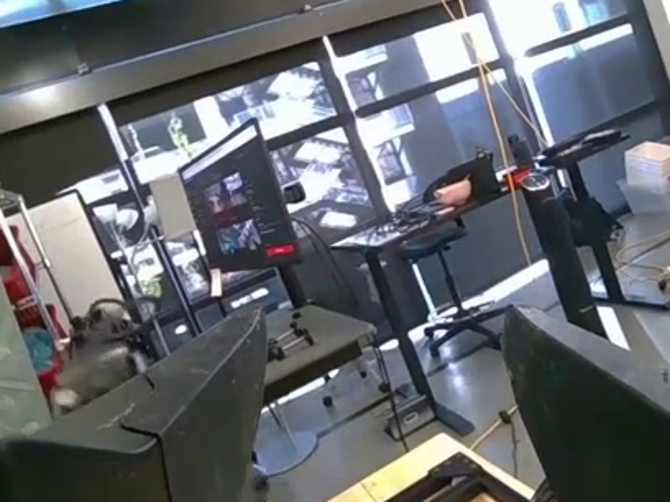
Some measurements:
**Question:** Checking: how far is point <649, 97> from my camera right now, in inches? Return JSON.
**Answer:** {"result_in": 182.3}

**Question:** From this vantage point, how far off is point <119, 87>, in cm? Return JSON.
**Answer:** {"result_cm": 322.3}

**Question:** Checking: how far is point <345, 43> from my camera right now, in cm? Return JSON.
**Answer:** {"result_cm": 372.7}

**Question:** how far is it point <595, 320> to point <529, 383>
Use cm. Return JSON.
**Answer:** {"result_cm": 263.1}

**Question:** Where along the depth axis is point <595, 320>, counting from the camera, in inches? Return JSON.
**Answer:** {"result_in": 95.8}

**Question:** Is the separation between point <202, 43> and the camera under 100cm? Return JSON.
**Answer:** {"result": false}

